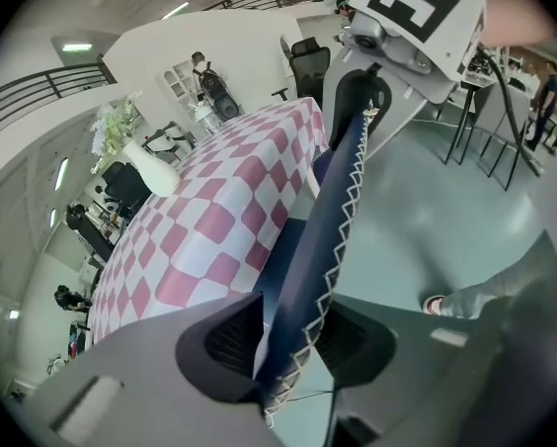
Along the viewing direction, how far away is the spot at [248, 223]? No need to be exact.
=> 339 millimetres
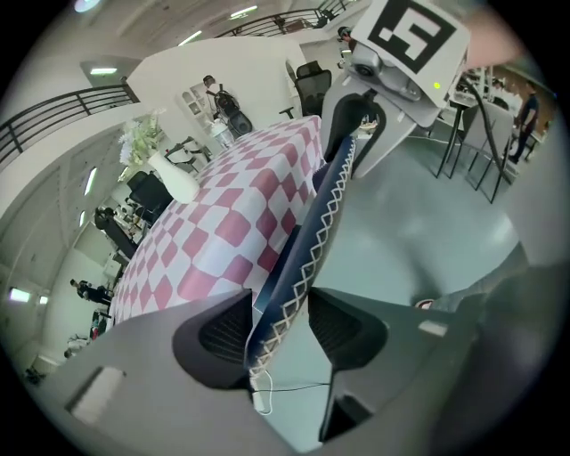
Along the viewing direction, how far away is the spot at [214, 113]? No need to be exact.
=> 1785 millimetres
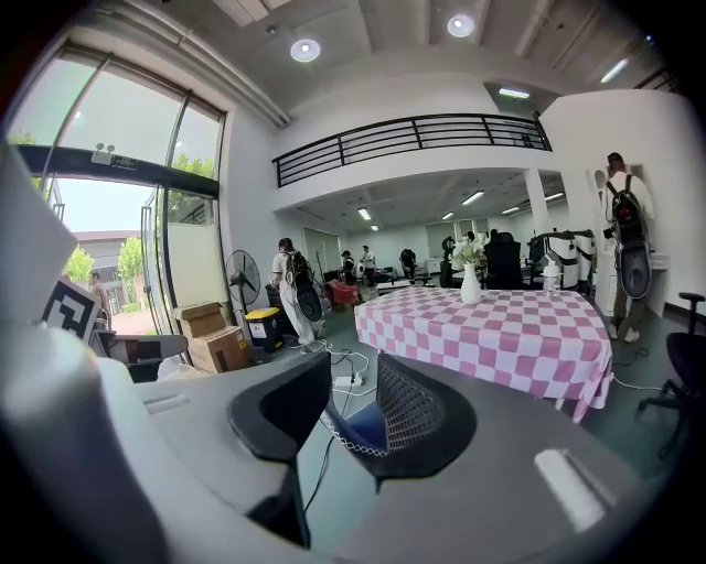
Along the viewing direction, how far away is the spot at [394, 234]? No need to be exact.
=> 6182 millimetres
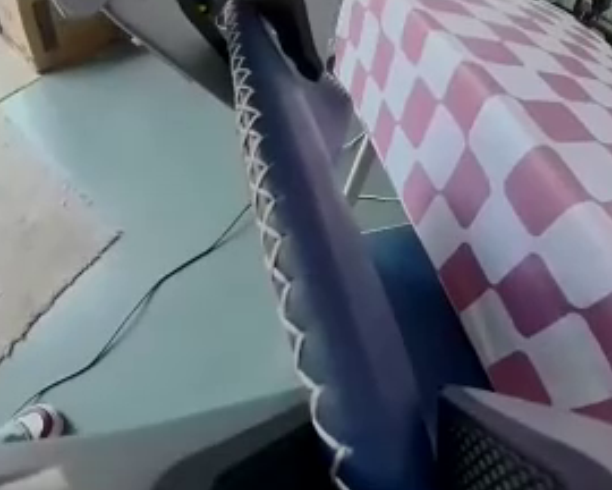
Along the viewing direction, how far away is the spot at [112, 366]? No need to be exact.
=> 822 millimetres
